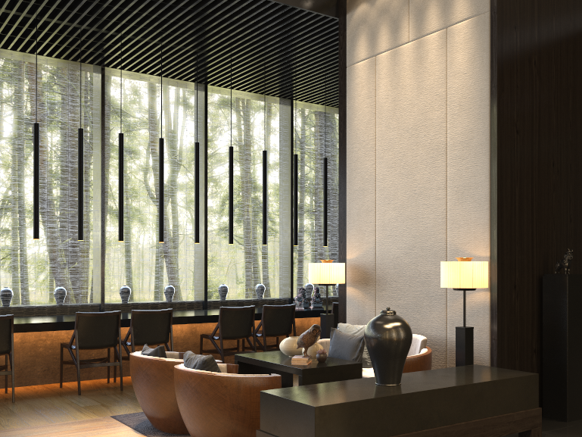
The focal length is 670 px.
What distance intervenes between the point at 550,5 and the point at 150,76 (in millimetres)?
5569

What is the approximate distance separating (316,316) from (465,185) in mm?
3778

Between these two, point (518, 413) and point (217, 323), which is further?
point (217, 323)

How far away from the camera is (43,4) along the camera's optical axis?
278 inches

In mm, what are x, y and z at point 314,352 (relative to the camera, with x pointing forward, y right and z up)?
(5277, 187, -1068)

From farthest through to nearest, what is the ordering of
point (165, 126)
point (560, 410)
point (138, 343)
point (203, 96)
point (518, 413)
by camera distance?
point (165, 126) > point (203, 96) > point (138, 343) > point (560, 410) > point (518, 413)

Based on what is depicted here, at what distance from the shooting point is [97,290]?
9.05 m

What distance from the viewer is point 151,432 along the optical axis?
201 inches

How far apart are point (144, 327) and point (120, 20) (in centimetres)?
335

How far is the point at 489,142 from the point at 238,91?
18.1ft

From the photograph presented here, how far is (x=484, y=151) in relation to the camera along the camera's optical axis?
554 centimetres

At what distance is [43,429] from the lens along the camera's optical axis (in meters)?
5.23

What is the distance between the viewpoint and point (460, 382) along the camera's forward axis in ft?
13.9

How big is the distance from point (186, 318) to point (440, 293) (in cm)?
330

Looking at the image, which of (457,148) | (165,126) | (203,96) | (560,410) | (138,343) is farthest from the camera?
(165,126)

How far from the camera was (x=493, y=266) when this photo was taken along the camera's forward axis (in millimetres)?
5392

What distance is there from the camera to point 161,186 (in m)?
8.23

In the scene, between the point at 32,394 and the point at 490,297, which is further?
the point at 32,394

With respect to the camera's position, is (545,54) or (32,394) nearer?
(545,54)

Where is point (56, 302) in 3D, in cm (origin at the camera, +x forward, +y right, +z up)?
(867, -300, -108)

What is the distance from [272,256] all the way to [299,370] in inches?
221

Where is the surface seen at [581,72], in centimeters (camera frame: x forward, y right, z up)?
(611, 265, 133)

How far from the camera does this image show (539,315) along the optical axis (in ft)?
18.4
